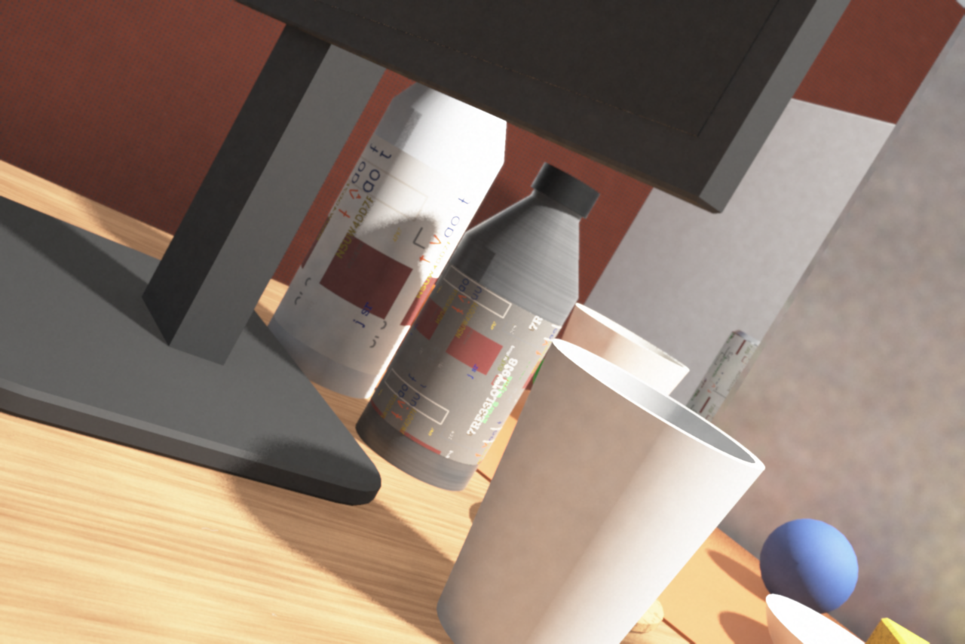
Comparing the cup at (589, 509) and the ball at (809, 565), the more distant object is the ball.
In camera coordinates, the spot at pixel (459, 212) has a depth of 49.0 centimetres.
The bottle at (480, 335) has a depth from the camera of 42.4 centimetres.
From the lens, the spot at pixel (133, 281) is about 44.5 centimetres away.
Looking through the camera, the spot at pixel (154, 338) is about 38.5 centimetres away.
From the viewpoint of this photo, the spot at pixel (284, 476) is 33.8 centimetres away.
